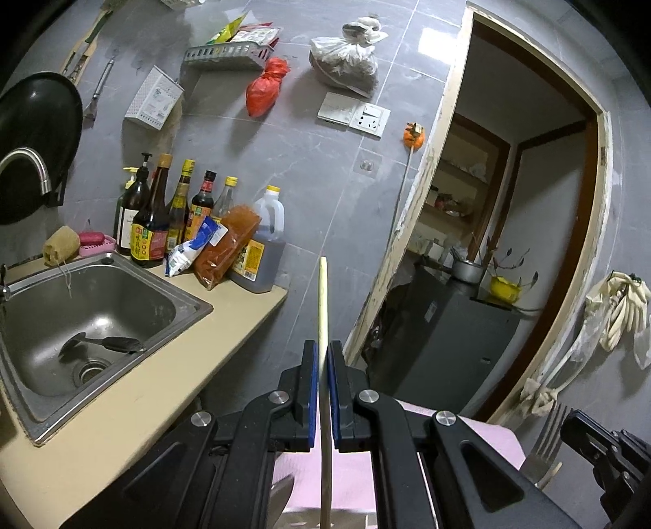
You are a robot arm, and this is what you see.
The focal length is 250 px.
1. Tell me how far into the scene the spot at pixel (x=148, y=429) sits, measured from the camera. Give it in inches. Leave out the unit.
7.4
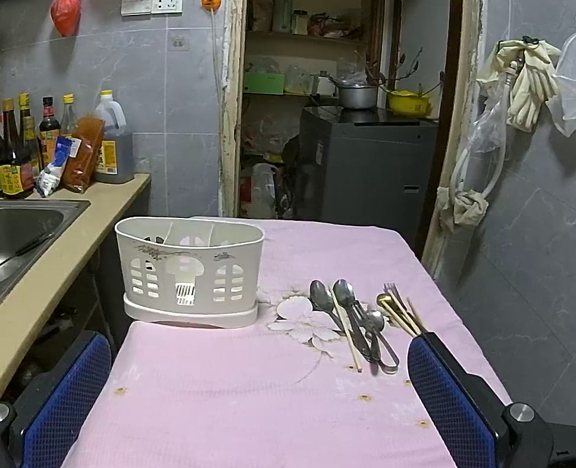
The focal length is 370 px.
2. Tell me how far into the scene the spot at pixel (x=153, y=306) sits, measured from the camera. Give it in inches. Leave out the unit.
18.0
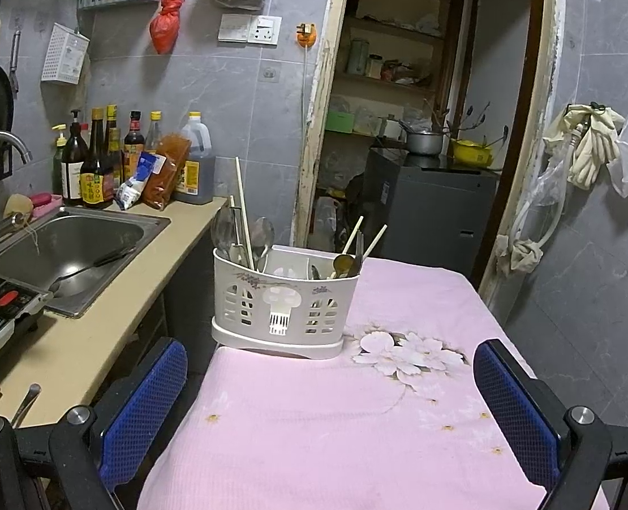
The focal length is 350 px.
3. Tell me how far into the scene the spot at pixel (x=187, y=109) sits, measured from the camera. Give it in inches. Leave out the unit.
35.9
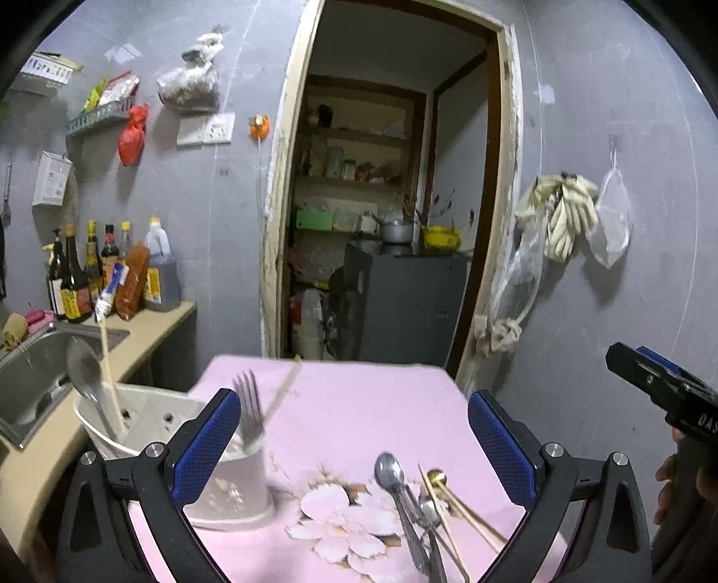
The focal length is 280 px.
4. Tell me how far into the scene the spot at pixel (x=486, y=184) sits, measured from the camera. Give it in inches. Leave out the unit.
33.0
